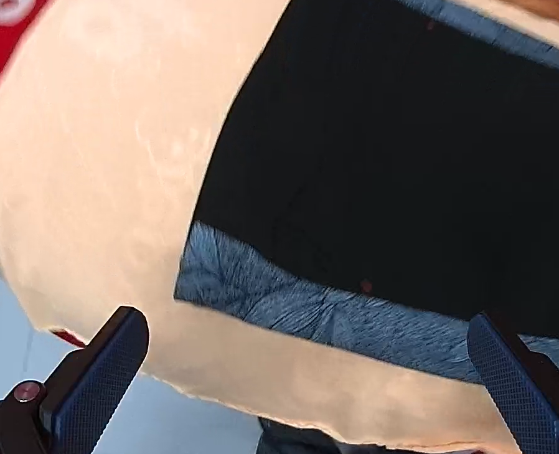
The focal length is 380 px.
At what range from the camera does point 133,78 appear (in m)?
0.33

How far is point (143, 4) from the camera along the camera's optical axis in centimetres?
34.9

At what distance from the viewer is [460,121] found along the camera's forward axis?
0.30 metres

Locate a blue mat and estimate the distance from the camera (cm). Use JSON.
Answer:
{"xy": [302, 315], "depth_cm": 28.5}

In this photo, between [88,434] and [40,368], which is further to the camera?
[40,368]

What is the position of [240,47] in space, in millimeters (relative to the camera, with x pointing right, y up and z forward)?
(-39, 169, 338)

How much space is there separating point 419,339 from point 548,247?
0.467 ft

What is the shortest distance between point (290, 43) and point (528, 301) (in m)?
0.31

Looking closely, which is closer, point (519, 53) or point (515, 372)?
point (515, 372)

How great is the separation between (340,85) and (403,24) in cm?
10.4

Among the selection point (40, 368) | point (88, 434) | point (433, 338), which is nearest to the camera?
point (88, 434)

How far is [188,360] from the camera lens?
29.5 cm

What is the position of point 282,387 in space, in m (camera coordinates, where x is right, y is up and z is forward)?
(0.001, -0.127, 0.289)

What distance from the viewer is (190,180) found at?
31.4 centimetres

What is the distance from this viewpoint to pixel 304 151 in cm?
29.9

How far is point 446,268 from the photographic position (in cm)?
28.1

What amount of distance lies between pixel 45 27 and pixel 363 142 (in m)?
0.39

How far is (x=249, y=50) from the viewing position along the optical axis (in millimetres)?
337

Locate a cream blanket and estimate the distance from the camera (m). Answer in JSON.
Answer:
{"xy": [95, 122], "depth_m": 0.324}
